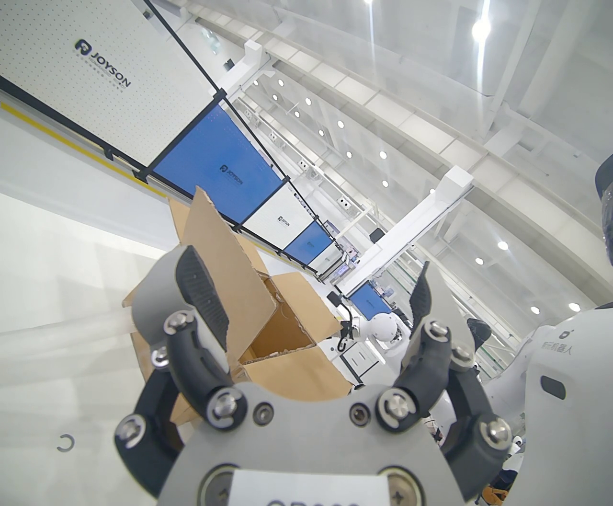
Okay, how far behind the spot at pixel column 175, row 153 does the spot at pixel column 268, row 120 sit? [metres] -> 4.89
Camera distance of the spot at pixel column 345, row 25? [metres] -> 5.06
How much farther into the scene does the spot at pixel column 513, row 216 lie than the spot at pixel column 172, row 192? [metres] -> 2.16
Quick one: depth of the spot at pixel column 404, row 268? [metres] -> 6.91
